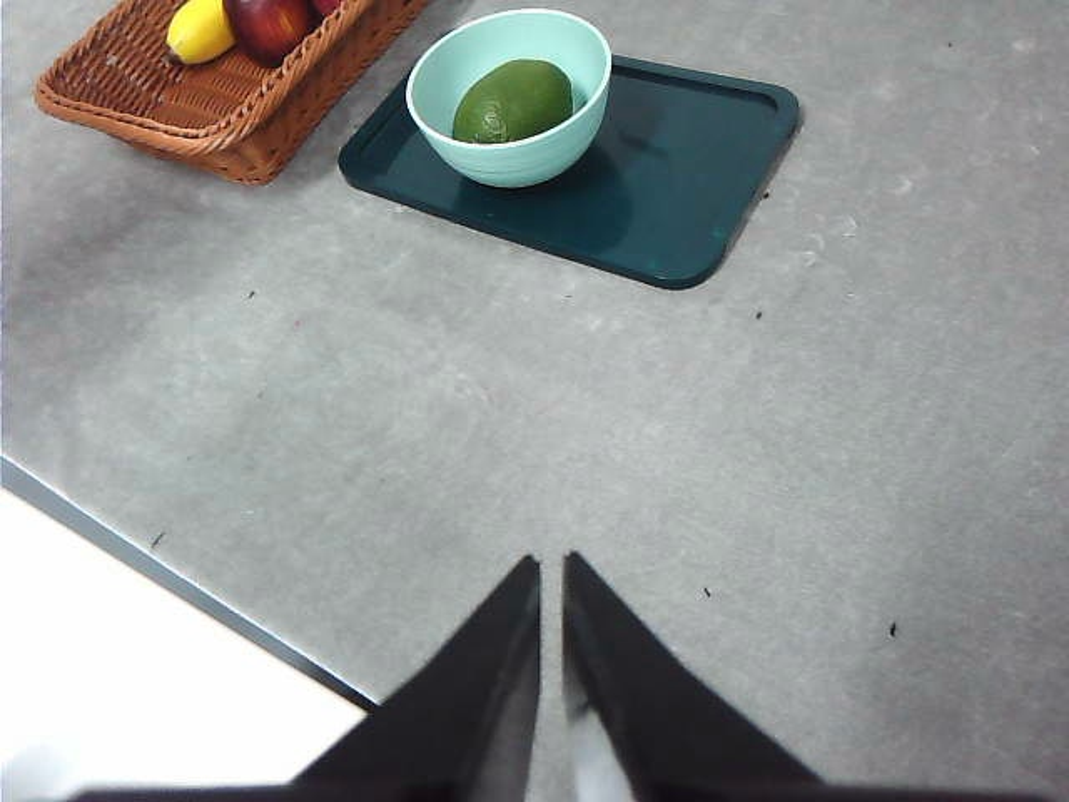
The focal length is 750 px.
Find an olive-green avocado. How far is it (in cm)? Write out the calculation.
Pixel: (511, 101)
Edges: (461, 101), (572, 101)
Apparent size = 572 - 461 = 111 px
Real size ~ 6.4 cm
Distance = focal length * real size / apparent size = 750 * 6.4 / 111 = 43.2 cm
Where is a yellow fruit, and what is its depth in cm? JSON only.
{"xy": [199, 29], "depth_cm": 55.0}
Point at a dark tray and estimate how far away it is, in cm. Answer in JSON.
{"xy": [668, 184], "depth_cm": 45.1}
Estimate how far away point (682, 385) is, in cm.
38.3
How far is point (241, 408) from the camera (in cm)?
42.0
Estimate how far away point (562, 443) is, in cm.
37.7
